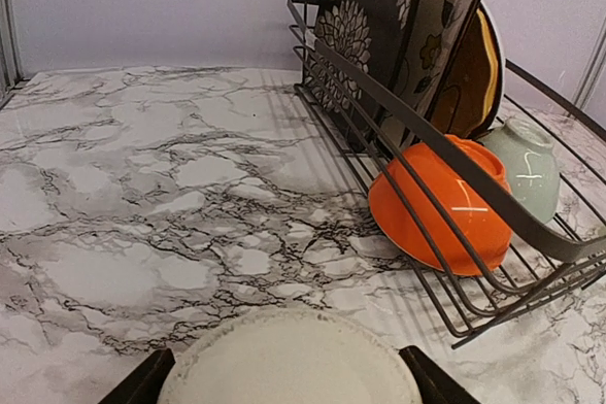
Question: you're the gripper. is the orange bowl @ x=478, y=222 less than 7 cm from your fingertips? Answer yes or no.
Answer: No.

